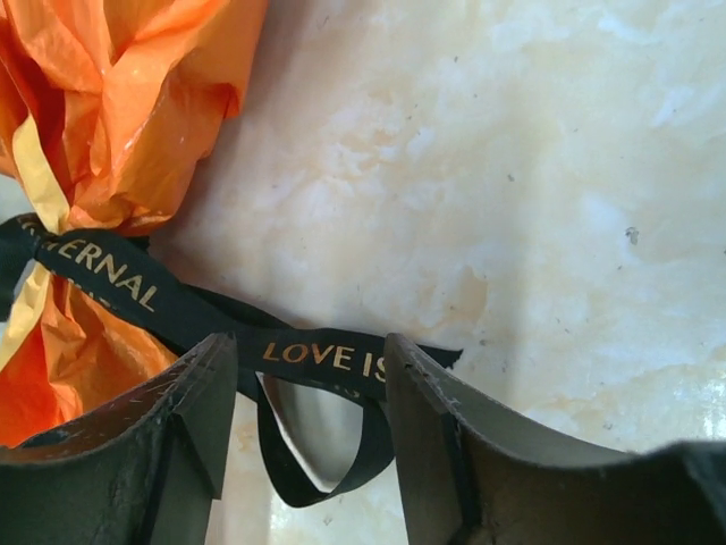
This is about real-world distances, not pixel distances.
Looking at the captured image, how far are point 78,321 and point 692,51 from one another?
240mm

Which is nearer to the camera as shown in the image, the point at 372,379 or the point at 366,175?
the point at 372,379

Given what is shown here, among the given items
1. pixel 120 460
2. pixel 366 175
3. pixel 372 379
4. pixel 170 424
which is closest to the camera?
pixel 120 460

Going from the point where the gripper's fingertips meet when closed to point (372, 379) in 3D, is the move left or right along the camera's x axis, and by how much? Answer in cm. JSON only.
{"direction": "right", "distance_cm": 2.0}

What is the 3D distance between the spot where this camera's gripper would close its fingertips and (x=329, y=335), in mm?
41

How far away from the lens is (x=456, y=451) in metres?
0.077

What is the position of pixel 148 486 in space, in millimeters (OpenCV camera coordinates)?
(-33, 32, 71)

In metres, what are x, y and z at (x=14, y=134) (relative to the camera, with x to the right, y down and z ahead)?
(-0.135, -0.053, 0.177)

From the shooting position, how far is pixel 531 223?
18.2 centimetres

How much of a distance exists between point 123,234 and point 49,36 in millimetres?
80

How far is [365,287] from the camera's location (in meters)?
0.201

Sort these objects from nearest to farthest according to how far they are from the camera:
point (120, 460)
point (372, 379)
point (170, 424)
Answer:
point (120, 460) → point (170, 424) → point (372, 379)

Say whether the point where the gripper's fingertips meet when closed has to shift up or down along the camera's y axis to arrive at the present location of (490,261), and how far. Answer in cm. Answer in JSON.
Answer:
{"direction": "up", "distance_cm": 2.5}

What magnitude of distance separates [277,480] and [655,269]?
0.158 m

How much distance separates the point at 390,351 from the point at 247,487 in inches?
4.53

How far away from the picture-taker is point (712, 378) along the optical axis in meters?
0.158

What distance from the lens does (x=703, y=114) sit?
0.547ft

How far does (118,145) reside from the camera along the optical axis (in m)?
0.162

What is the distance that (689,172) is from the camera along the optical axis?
0.166 m

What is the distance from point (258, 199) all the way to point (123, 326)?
0.081 metres

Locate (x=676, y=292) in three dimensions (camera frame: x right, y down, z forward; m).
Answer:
(0.099, 0.006, 0.164)

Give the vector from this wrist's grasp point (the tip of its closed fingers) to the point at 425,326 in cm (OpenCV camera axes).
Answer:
(4.1, -0.1, 4.3)

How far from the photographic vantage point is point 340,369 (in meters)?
0.180

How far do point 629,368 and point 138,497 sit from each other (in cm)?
15.4

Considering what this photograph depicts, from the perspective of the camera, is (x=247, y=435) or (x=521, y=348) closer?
(x=521, y=348)

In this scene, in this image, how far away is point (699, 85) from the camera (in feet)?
0.551

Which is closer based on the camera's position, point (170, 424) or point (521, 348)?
point (170, 424)
